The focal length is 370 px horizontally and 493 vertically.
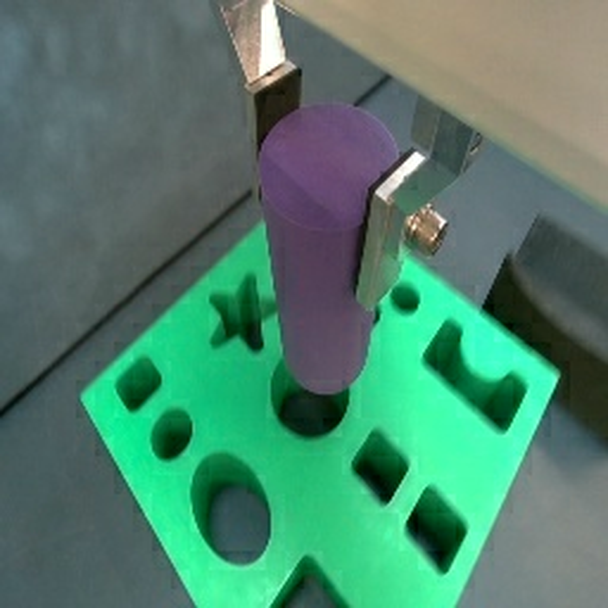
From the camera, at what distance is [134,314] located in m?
0.333

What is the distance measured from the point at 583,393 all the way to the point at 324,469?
0.639ft

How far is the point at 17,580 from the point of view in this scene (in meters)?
0.239

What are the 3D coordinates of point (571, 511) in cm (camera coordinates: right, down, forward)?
(18.5, 10.4, 24.9)

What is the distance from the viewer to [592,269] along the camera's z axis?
318mm

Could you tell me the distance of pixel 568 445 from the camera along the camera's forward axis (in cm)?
27.0

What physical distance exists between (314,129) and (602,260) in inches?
12.44

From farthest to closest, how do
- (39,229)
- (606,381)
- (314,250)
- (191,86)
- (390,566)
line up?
(191,86) > (39,229) > (606,381) > (390,566) > (314,250)

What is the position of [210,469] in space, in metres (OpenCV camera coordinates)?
(-0.055, 0.077, 0.234)

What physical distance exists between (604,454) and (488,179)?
0.773ft

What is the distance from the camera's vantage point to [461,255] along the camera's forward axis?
36.0 cm

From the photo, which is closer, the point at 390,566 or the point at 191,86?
the point at 390,566

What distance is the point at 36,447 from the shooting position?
0.280 m

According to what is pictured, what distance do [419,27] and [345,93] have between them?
0.458 metres

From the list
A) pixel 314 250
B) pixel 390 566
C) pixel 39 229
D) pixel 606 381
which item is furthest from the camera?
pixel 39 229

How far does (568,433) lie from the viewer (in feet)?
0.898

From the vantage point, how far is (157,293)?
343 mm

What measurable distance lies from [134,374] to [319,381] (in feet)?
0.486

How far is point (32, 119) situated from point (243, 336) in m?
0.210

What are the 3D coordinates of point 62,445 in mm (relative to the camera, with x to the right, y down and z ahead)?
(-178, 79, 280)

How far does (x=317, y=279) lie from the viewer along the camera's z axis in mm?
129

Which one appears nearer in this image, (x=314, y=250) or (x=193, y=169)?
(x=314, y=250)

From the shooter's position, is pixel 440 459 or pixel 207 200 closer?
pixel 440 459
